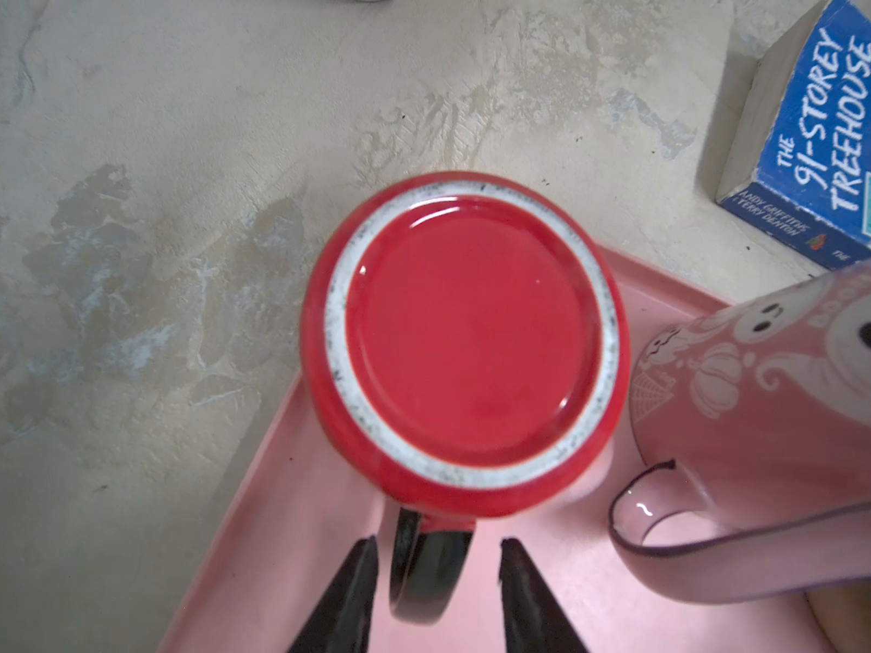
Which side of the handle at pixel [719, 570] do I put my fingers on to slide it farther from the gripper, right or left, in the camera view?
left

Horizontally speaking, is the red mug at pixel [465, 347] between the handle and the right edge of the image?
no

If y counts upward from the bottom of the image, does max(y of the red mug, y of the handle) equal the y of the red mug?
yes

